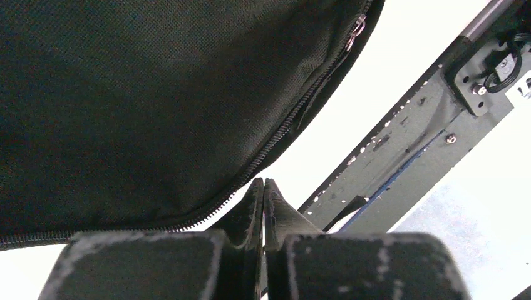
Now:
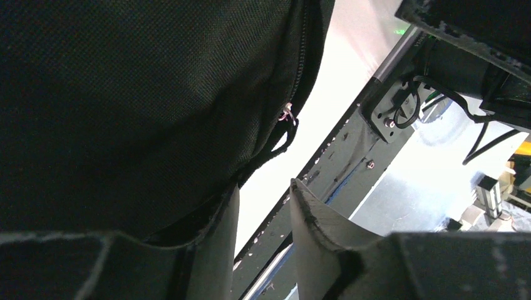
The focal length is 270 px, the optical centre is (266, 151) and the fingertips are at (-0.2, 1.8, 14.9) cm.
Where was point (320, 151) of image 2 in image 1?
[391, 113]
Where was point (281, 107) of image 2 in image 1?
[354, 18]
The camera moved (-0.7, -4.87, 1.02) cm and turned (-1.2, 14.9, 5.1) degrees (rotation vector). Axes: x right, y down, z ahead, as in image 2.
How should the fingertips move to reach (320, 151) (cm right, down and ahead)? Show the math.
In image 1: (391, 113)
Lens distortion: small
With the camera's turn undone = (391, 113) rotated by (1.2, -14.9, -5.1) degrees = (310, 103)
Shift in y = 103 − 151 = -48 px
Pixels from centre = 103 − 151 = -48 px
Depth = (focal length × move down − pixels from centre × move ahead) / shift = (270 × (-4.87) − (-48) × 1.02) / (-48) = (-1314.9 − (-48.96)) / (-48) = -1265.94 / (-48) = 26.4 cm
Right of the camera = (x − centre x) × depth / focal length = (320 − 266) × 26.4 / 270 = 5.3 cm
Down from the camera = (y − centre y) × depth / focal length = (151 − 151) × 26.4 / 270 = 0.0 cm
Offset = (right, down, depth) − fingertips = (5.3, 0.0, 26.4) − (-0.2, 1.8, 14.9) = (5.5, -1.8, 11.5) cm
Between the fingers? no
